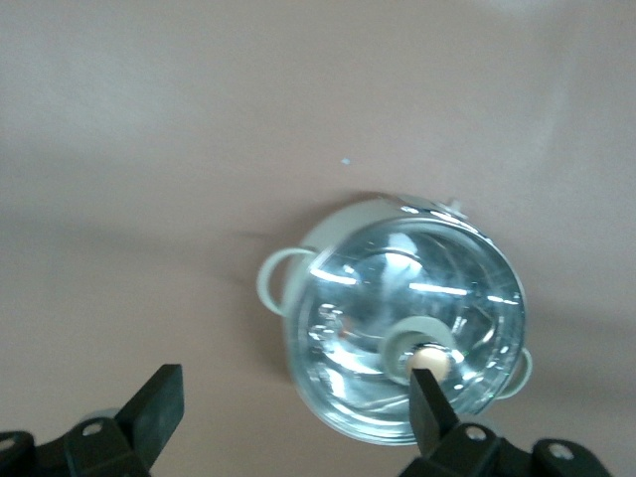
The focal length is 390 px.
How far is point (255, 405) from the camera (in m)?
0.526
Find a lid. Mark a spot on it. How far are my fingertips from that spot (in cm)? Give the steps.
Where the fingertips would meet: pixel (296, 388), depth ≈ 16.4 cm
Lid: pixel (418, 292), depth ≈ 44.1 cm
Forward = object depth - fingertip depth = 44.1 - 16.4 = 27.7 cm
Right of the fingertips ≈ 12.2 cm
Down from the fingertips ≈ -0.5 cm
Distance = sqrt(forward^2 + right^2 + down^2) = sqrt(27.7^2 + 12.2^2 + (-0.5)^2) = 30.3 cm
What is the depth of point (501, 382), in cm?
40.4
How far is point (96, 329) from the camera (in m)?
0.486
